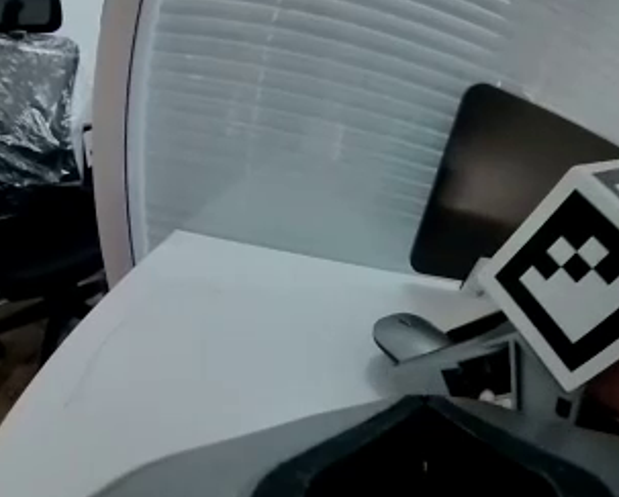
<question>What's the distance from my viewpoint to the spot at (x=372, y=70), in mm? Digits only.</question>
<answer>314</answer>
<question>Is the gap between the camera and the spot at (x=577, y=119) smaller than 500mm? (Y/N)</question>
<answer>Y</answer>
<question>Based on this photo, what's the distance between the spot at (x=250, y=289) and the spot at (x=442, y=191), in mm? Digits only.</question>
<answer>233</answer>
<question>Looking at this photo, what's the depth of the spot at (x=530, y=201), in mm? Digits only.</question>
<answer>301</answer>
